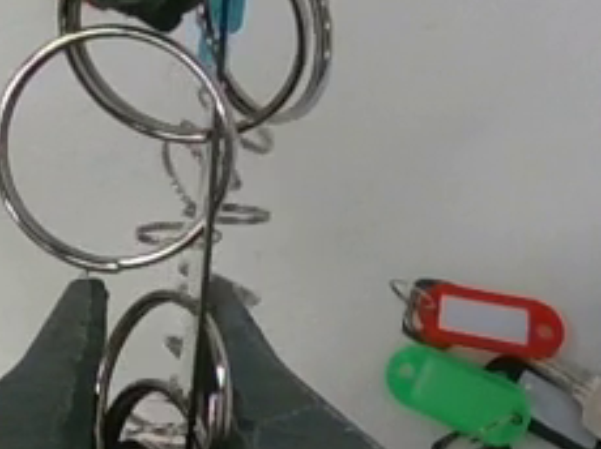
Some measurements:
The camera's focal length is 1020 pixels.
(1) Sliding a ruler held flat across the picture from its top edge downward, which of the red-tagged key near [450, 317] or the green tag near [469, 400] does the ruler reach first?
Solution: The red-tagged key
(2) If a pan meant to centre the green tag near [469, 400] went the wrong way, which edge of the view would the green tag near [469, 400] drift toward, right or left?
Solution: Right
